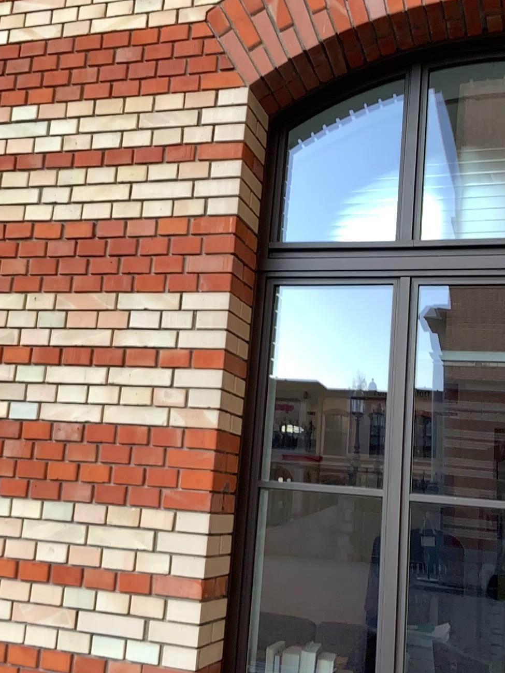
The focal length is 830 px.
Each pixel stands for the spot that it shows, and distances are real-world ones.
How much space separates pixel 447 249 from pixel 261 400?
919 mm

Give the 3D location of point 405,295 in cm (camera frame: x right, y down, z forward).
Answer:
(55, -15, 299)

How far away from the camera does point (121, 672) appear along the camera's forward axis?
2.75 metres

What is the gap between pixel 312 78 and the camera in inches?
127

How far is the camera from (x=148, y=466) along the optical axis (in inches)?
114

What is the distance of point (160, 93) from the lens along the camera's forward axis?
10.4 feet

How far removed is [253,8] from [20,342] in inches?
61.1

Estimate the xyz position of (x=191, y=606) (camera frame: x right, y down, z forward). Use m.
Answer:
(-0.20, 0.91, 2.78)

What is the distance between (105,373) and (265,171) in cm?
98

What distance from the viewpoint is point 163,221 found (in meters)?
3.05

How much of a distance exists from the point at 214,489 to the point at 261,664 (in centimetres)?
87

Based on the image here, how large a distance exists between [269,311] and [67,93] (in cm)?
120

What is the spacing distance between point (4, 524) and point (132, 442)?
0.57m

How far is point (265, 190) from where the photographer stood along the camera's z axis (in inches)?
125

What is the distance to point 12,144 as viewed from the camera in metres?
3.36

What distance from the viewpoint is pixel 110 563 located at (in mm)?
2851

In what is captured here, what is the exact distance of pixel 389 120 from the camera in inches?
147

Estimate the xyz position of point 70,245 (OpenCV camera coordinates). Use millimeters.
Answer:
(-695, -350, 3167)
